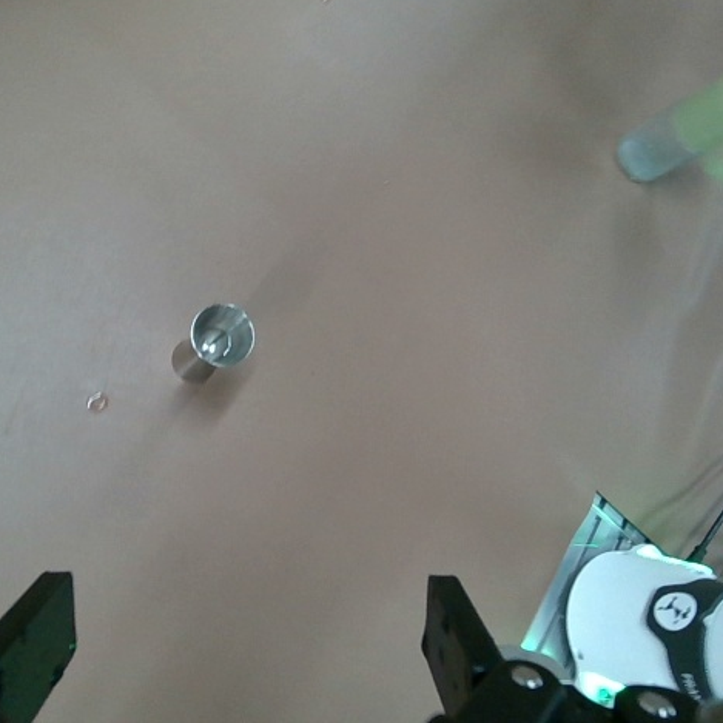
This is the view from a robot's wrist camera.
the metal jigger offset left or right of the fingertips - Left 4.3 cm
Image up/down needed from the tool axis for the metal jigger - Up
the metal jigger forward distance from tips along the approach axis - 29.5 cm
